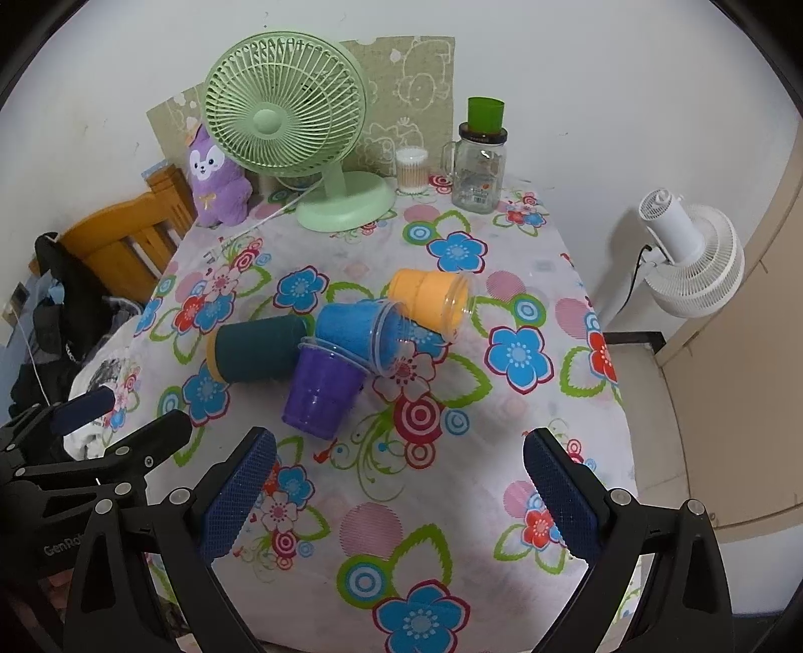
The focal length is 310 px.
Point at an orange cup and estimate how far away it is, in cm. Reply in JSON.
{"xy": [439, 300], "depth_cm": 29.3}
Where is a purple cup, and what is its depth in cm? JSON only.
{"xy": [330, 377], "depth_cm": 26.1}
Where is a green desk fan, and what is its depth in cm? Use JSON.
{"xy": [285, 103], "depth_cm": 24.2}
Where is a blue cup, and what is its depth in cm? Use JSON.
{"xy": [372, 329], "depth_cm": 27.6}
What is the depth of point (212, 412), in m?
0.313
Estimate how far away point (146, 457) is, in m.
0.090
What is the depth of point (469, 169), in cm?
40.0
